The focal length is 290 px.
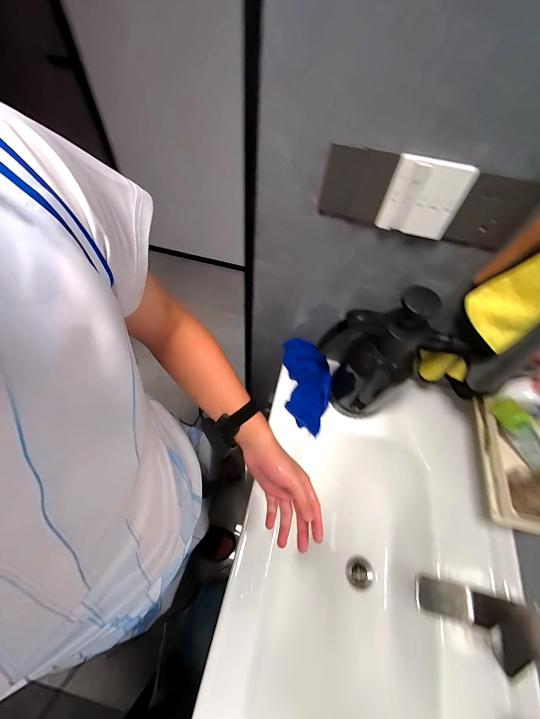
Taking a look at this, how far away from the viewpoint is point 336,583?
24.50 inches

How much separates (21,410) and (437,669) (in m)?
0.718

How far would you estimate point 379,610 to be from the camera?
0.572m

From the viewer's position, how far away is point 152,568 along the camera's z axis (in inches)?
14.15

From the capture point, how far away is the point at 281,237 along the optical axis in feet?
1.589

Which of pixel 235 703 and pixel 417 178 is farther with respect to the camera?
pixel 235 703

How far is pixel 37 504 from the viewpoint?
196mm

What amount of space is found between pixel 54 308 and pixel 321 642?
705 mm

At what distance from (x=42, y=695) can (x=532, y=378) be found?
162.8cm

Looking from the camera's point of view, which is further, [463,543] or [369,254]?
[463,543]

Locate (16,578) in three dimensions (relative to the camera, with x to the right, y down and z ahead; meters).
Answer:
(-0.160, 0.139, 0.184)

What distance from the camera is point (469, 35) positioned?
0.241 metres

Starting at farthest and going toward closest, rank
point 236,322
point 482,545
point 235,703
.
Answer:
point 236,322
point 482,545
point 235,703

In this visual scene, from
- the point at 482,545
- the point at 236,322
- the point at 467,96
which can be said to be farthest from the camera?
the point at 236,322

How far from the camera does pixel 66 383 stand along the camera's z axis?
206mm

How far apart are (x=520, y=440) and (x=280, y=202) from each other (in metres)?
0.553

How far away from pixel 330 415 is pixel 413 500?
238 millimetres

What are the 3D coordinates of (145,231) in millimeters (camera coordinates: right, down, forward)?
(-134, -138, 314)

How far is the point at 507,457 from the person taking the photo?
1.621ft

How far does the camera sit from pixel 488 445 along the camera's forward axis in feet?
1.685

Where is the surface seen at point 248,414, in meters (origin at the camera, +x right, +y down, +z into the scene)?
(-0.034, 0.085, 0.454)

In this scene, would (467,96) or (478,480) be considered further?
(478,480)

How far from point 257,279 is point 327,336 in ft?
0.575
